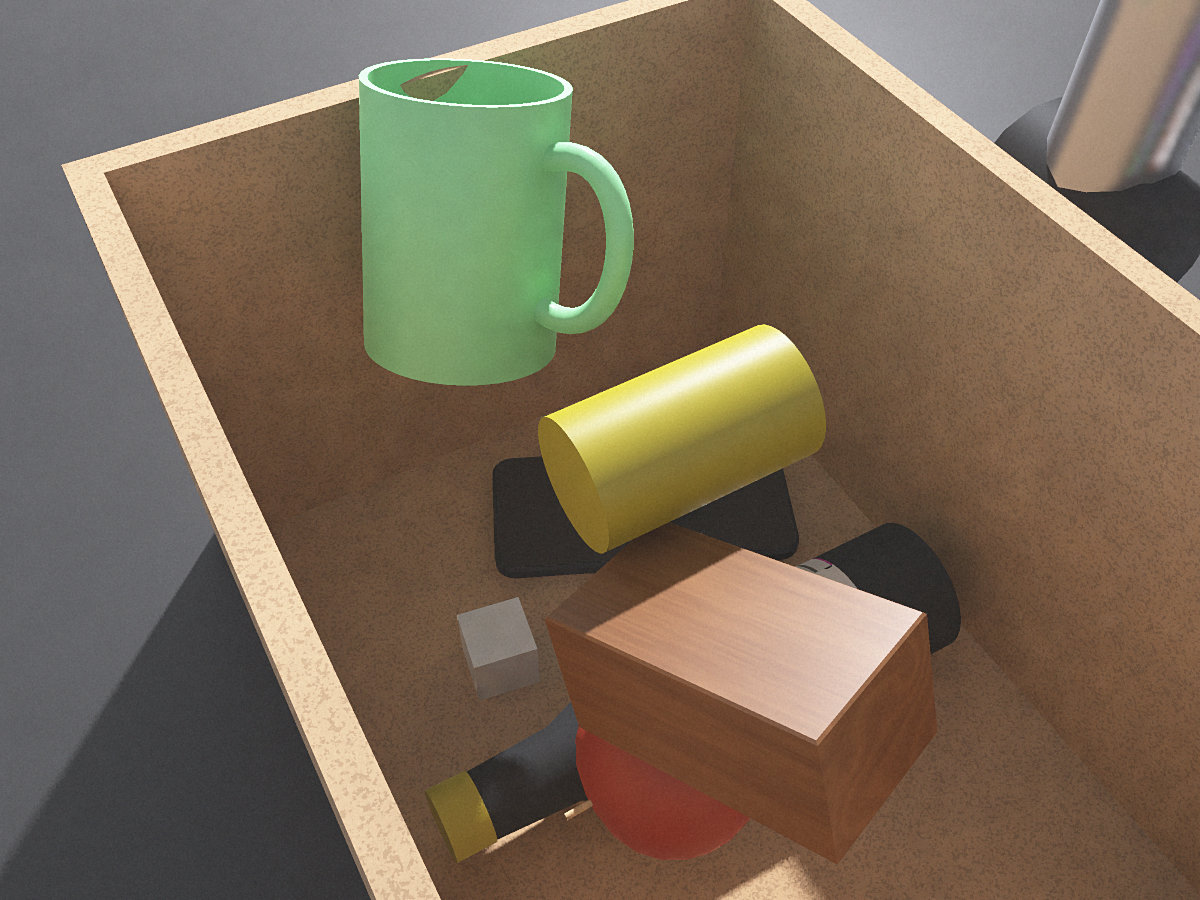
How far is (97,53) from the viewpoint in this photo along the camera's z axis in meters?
0.885

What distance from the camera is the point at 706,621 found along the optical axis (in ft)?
1.161

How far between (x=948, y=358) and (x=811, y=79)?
0.130 metres

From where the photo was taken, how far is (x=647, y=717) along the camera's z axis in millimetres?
362

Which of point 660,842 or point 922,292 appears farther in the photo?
point 922,292

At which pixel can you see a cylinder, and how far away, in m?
[682,436], 0.371 m

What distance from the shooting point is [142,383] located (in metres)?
0.662

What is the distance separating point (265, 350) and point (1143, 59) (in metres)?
0.377

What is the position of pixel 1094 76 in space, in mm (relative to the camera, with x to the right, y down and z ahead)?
(202, -153, 486)

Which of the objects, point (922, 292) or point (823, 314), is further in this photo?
point (823, 314)

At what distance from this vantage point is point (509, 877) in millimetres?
477

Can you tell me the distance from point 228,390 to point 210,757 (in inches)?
6.27

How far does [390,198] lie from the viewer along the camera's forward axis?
42.7cm

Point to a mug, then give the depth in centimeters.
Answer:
(475, 222), 42.4 centimeters

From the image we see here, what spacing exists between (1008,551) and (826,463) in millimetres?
130

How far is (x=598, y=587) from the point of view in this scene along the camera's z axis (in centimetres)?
37.8

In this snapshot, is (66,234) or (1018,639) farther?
(66,234)

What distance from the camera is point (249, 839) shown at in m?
0.491

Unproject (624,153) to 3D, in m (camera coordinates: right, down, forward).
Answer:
(0.011, -0.135, 0.542)
